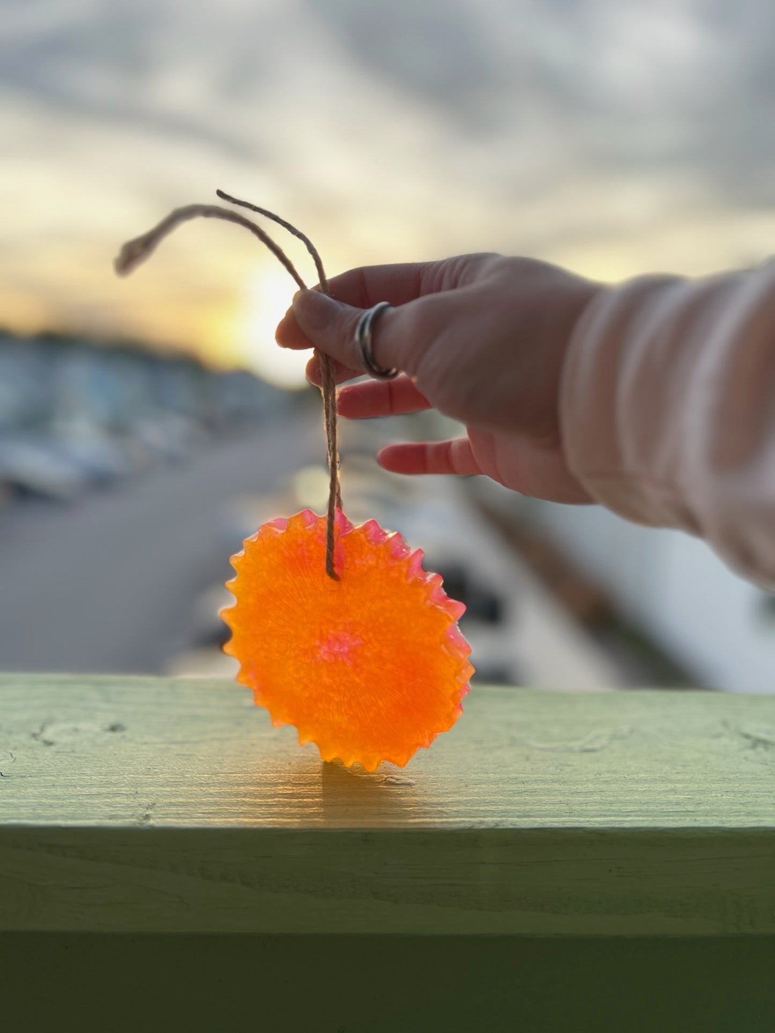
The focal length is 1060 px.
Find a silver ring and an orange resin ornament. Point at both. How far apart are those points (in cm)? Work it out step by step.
Silver ring: at (368, 344), depth ≈ 28.7 cm
Orange resin ornament: at (347, 639), depth ≈ 31.1 cm
Offset across the image ≈ 8.3 cm
Depth offset = 31.1 − 28.7 = 2.4 cm
Distance = √(offset across the image² + depth offset²) = √(8.3² + 2.4²) = 8.6 cm
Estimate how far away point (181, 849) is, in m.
0.28
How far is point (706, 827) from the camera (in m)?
0.28
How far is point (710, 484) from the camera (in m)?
0.23
